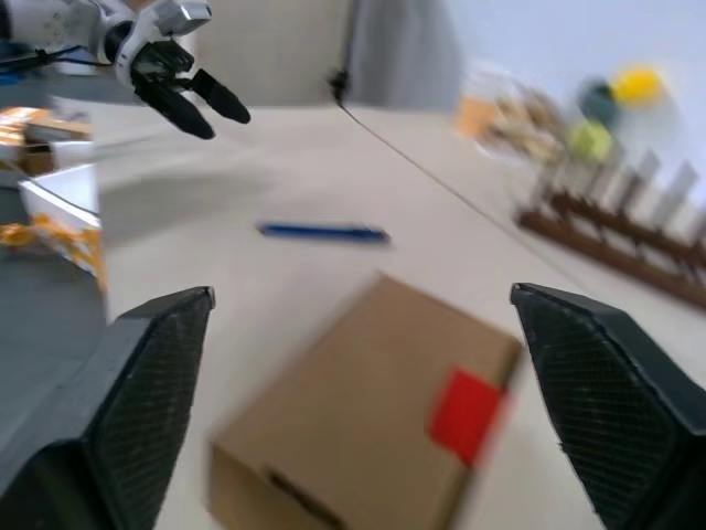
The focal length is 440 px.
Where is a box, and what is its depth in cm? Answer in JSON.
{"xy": [334, 449], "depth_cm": 16.5}
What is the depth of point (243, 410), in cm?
17.8
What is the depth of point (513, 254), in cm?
43.3
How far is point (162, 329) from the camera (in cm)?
7.4
